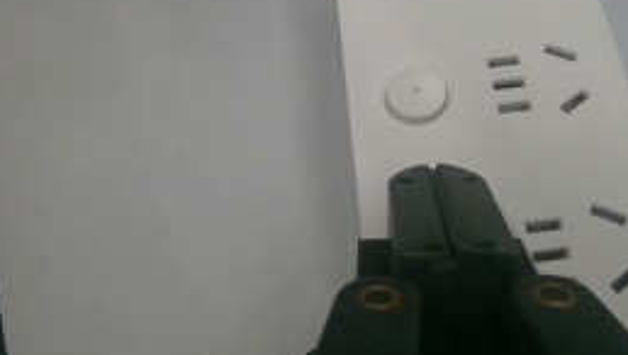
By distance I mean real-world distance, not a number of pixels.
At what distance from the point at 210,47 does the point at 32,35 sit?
0.207 feet

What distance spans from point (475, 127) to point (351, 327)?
7.2cm

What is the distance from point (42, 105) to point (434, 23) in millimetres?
127

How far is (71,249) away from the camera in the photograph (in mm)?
158

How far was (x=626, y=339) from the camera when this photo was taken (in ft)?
0.18

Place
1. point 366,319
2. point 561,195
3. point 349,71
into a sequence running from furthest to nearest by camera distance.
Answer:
1. point 349,71
2. point 561,195
3. point 366,319

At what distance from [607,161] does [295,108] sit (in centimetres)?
9.1

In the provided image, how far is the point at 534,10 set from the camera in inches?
5.11

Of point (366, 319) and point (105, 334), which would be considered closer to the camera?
point (366, 319)

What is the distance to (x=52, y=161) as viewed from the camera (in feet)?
0.56

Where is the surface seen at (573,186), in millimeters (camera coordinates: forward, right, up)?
(111, 57, -2)

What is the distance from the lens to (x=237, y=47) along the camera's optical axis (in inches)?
7.02

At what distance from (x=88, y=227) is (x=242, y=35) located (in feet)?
0.25

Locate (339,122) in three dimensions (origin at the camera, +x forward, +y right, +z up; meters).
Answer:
(0.162, 0.008, 0.017)

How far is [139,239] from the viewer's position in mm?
156

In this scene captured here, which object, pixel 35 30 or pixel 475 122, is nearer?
pixel 475 122

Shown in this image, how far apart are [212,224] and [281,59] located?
5.8 cm

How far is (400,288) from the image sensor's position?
0.229 ft

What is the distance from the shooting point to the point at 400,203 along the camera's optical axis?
85 millimetres

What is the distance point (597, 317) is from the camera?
2.38 inches

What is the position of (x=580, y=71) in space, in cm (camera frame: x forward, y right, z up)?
(12.1, 6.4, 2.6)

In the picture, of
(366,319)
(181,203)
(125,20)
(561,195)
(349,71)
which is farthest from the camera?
(125,20)

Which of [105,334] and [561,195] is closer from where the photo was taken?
[561,195]
